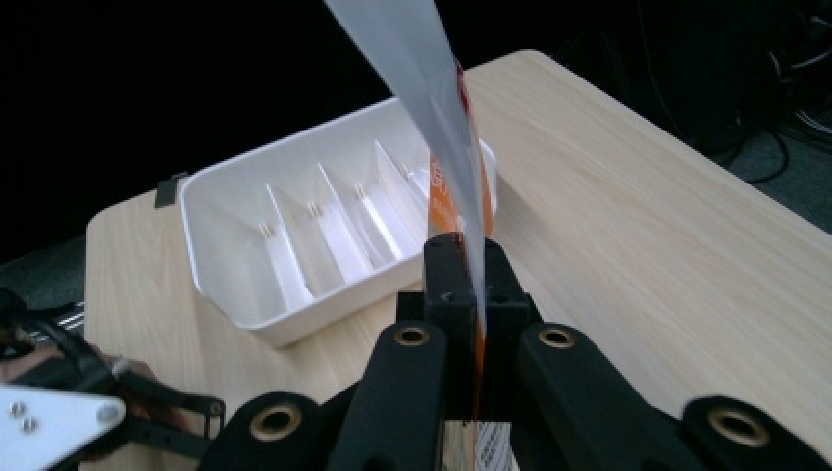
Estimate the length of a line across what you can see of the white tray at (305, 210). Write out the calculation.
Real size ≈ 16.0 cm
Edge pixels: (283, 140), (348, 313)
Size in the image = √((348 - 283)² + (313 - 140)²) = 185 px
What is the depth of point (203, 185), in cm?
35.8
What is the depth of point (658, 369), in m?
0.300
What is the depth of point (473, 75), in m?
0.572
